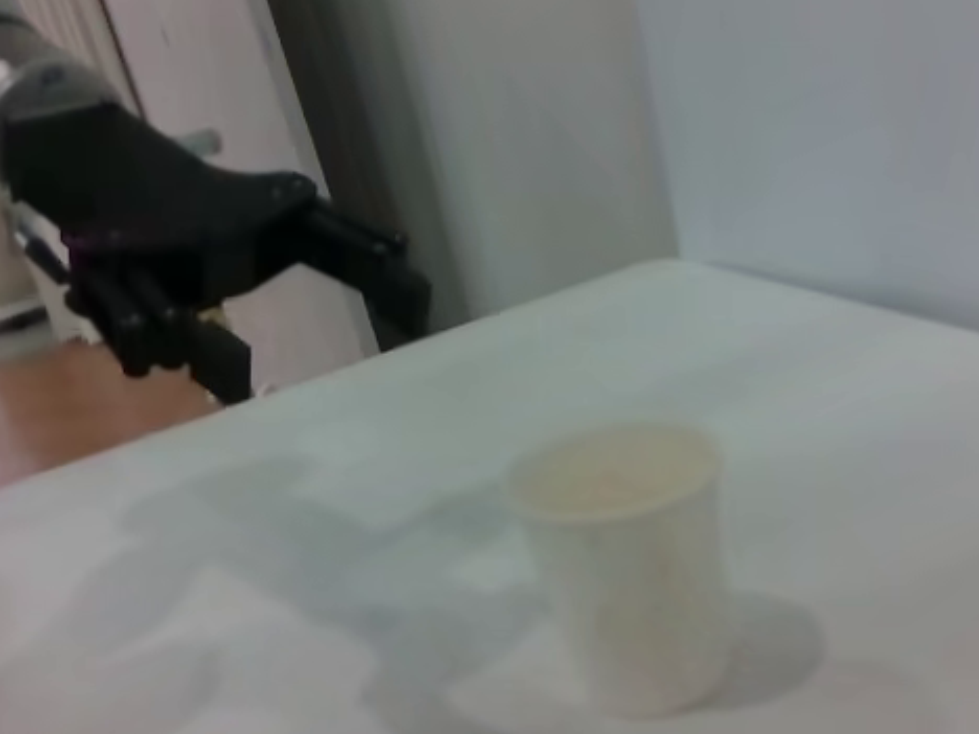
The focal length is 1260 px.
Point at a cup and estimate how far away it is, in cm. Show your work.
Pixel: (607, 561)
Edges: (596, 432), (702, 698)
Size in pixels = sqrt((702 - 596)**2 + (698 - 432)**2) = 286 px
True size ~ 9.5 cm
Distance = focal length * true size / size in pixels = 1260 * 9.5 / 286 = 41.9 cm
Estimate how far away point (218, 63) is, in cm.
187.3
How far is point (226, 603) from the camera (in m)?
0.55
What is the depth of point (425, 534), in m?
0.57
